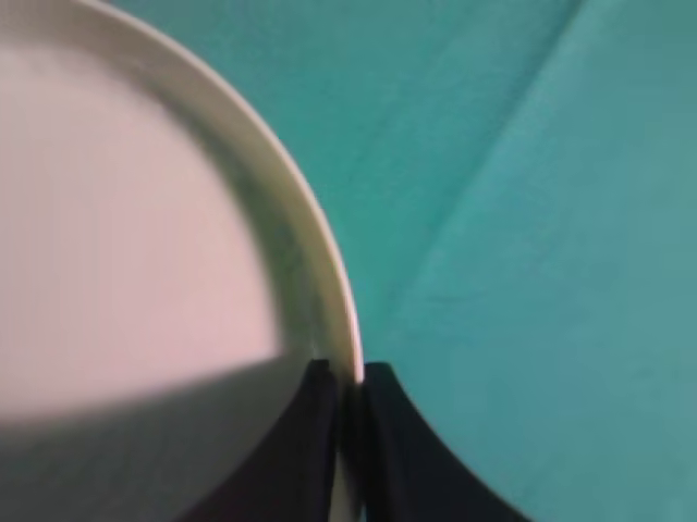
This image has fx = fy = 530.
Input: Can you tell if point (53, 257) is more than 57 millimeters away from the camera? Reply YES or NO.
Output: YES
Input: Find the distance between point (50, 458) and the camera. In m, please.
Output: Looks like 0.118 meters.
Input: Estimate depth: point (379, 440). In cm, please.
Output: Close to 8.5 centimeters.
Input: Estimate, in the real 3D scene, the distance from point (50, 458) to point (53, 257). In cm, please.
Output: Around 4.4 centimeters, point to point.
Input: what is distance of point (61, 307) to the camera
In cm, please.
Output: Roughly 11.8 centimeters.
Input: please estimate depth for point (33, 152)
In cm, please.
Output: About 11.7 centimeters.
